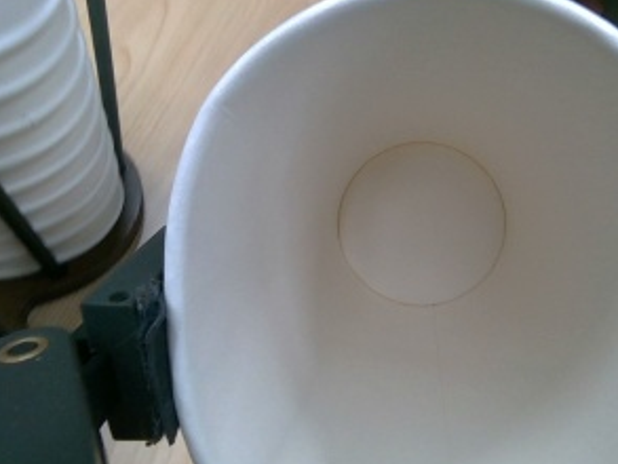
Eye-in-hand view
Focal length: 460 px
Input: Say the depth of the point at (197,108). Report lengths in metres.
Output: About 0.305 m.
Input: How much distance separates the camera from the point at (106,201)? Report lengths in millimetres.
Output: 223 mm from the camera.
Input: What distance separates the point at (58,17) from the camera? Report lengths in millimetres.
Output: It's about 151 mm away.
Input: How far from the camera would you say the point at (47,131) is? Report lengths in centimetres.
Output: 16.8 cm or so.
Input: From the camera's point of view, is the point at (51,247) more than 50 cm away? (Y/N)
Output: N
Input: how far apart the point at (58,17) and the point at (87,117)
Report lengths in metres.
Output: approx 0.042 m
